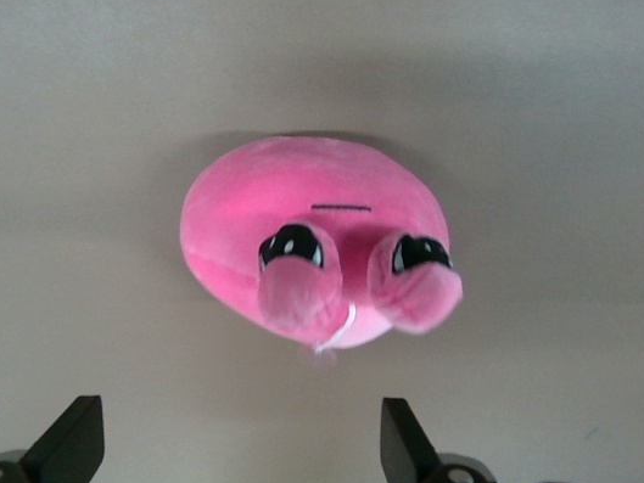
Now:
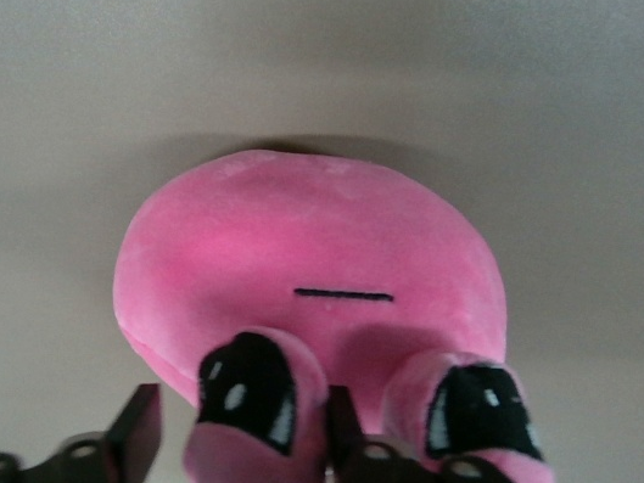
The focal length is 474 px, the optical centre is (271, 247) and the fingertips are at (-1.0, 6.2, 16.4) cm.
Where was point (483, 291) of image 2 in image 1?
[428, 213]
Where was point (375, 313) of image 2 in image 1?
[361, 217]
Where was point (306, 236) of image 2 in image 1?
[316, 175]
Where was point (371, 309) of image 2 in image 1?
[359, 215]
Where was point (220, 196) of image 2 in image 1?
[259, 158]
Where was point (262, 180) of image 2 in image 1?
[284, 149]
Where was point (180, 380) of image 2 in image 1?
[237, 278]
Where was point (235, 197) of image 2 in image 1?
[269, 158]
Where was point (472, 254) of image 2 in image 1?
[420, 192]
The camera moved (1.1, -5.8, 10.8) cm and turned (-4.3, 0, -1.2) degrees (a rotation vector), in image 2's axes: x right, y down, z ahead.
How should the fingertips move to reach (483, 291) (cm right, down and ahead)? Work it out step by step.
Match in image 1: (428, 213)
Lens distortion: small
Without the rotation = (428, 213) rotated by (4.3, 0, 1.2) degrees = (430, 180)
Disparity in y = 180 - 291 = -111 px
Pixels from centre = 180 - 247 = -67 px
Depth = (focal length * move down - pixels from centre * move ahead) / disparity = (474 * (-5.8) - (-67) * 10.8) / (-111) = (-2749.2 - (-723.6)) / (-111) = -2025.6 / (-111) = 18.2 cm
Right of the camera = (x - centre x) * depth / focal length = (483 - 271) * 18.2 / 474 = 8.1 cm
Down from the camera = (y - centre y) * depth / focal length = (291 - 247) * 18.2 / 474 = 1.7 cm
Offset = (right, down, depth) - fingertips = (8.1, 1.7, 18.2) - (-1.0, 6.2, 16.4) = (9.1, -4.5, 1.8) cm
Is that point where the fingertips would close? no
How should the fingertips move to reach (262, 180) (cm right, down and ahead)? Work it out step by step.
Match in image 1: (284, 149)
Lens distortion: small
Without the rotation = (284, 149) rotated by (4.3, 0, 1.2) degrees = (287, 112)
Disparity in y = 112 - 180 = -68 px
Pixels from centre = 112 - 247 = -135 px
Depth = (focal length * move down - pixels from centre * move ahead) / disparity = (474 * (-5.8) - (-135) * 10.8) / (-68) = (-2749.2 - (-1458)) / (-68) = -1291.2 / (-68) = 19.0 cm
Right of the camera = (x - centre x) * depth / focal length = (262 - 271) * 19.0 / 474 = -0.4 cm
Down from the camera = (y - centre y) * depth / focal length = (180 - 247) * 19.0 / 474 = -2.7 cm
Offset = (right, down, depth) - fingertips = (-0.4, -2.7, 19.0) - (-1.0, 6.2, 16.4) = (0.6, -8.9, 2.6) cm
Is that point where the fingertips would close? no
